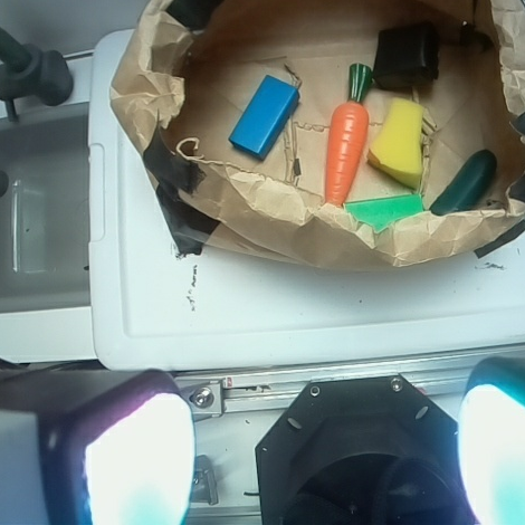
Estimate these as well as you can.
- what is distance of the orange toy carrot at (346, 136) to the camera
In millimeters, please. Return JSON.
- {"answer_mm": 280}
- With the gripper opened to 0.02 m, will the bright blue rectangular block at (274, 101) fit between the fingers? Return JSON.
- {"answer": false}
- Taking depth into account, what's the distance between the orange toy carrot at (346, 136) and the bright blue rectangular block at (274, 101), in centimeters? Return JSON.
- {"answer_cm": 6.3}
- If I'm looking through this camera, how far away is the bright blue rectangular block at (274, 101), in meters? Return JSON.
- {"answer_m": 0.282}
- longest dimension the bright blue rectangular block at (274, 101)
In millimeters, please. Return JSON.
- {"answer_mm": 62}
